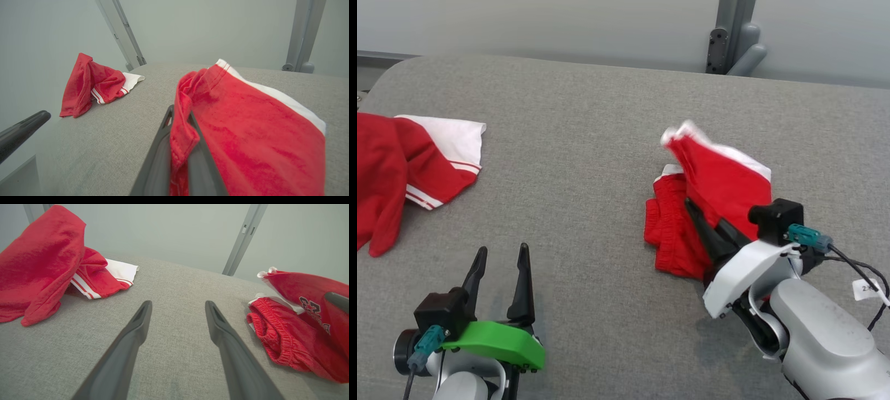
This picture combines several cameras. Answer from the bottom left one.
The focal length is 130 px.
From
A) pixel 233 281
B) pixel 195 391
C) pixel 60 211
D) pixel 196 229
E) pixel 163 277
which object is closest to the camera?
pixel 195 391

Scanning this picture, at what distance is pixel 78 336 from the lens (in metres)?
0.181

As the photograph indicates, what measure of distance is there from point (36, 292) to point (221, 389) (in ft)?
0.967

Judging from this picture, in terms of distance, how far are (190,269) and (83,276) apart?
0.295m

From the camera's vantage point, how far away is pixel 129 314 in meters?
0.223

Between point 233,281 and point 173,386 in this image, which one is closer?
point 173,386

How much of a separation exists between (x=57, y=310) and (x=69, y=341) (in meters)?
0.066

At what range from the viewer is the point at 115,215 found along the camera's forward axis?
66.5cm

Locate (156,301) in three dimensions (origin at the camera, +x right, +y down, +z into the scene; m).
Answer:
(-0.036, 0.008, 0.259)

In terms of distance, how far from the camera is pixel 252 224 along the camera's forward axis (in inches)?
23.43

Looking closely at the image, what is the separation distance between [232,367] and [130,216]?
78.0 centimetres

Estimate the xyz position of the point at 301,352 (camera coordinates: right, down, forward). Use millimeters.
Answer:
(168, 75, 170)

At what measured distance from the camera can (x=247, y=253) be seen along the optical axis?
2.217ft

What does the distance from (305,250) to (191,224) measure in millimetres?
567

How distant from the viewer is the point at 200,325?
229mm

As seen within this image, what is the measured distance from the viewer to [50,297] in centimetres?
18.1

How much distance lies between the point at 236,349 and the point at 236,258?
0.730m

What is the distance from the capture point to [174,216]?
62.5 centimetres

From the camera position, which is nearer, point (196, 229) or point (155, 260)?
point (155, 260)

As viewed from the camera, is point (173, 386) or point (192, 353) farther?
point (192, 353)

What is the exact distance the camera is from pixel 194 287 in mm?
322

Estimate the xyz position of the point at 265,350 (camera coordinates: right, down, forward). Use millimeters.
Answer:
(145, 87, 210)

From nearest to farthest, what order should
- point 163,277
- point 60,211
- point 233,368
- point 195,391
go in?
point 233,368
point 195,391
point 60,211
point 163,277
